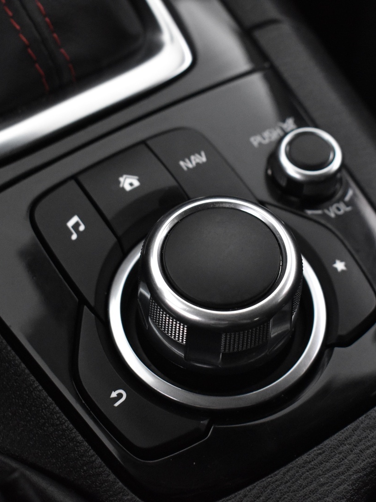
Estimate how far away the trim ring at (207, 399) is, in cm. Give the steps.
Edge pixels: (109, 326), (326, 326)
Real span ≈ 5.7 cm
Apparent span = 326 - 109 = 217 px
Focal length ≈ 1080 px
Distance from the camera = focal length · real span / apparent span = 1080 · 5.7 / 217 = 28.4 cm
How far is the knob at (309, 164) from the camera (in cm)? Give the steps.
Edge pixels: (268, 163), (342, 163)
Real span ≈ 2.1 cm
Apparent span = 342 - 268 = 74 px
Distance from the camera = focal length · real span / apparent span = 1080 · 2.1 / 74 = 30.6 cm
